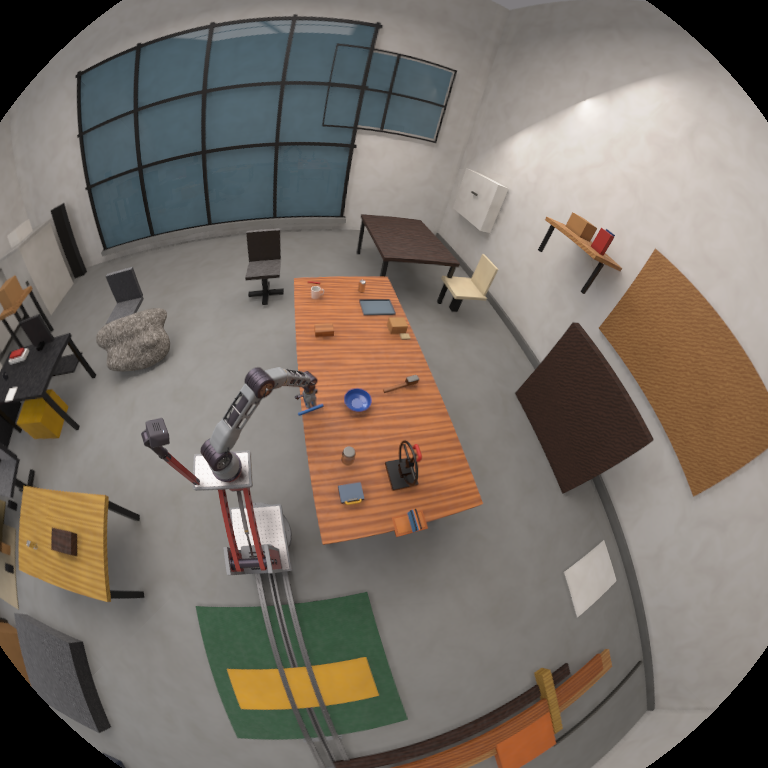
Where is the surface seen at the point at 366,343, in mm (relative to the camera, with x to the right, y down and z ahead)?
(-140, -323, 2219)

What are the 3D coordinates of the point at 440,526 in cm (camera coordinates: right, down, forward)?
(49.0, 123.6, 218.4)

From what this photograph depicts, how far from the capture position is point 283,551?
1607mm

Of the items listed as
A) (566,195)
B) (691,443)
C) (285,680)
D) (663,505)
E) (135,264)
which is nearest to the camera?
(285,680)

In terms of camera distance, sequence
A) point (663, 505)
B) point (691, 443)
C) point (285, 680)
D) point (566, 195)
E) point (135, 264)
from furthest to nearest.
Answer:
point (135, 264) → point (566, 195) → point (663, 505) → point (691, 443) → point (285, 680)

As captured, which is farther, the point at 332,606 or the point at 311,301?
the point at 311,301

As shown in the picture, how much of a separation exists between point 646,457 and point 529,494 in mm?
1467

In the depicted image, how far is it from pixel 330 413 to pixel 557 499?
2.601 m

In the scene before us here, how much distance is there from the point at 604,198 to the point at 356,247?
4.180 metres

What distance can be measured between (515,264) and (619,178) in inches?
86.24

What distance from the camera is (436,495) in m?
1.575

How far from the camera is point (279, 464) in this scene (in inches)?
88.86

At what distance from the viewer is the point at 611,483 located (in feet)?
8.081

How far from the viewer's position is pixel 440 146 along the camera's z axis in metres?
4.063

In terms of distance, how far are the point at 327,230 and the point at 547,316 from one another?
4470 millimetres

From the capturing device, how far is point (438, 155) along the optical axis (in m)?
4.229

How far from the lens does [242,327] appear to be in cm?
311.6

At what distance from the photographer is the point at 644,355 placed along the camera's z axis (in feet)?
6.573

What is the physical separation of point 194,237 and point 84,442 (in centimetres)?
448.9

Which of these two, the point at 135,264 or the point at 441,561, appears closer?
the point at 441,561

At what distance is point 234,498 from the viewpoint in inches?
78.01

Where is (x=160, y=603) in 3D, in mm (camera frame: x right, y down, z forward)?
(-1807, 1775, 1233)

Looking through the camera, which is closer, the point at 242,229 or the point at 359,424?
the point at 359,424
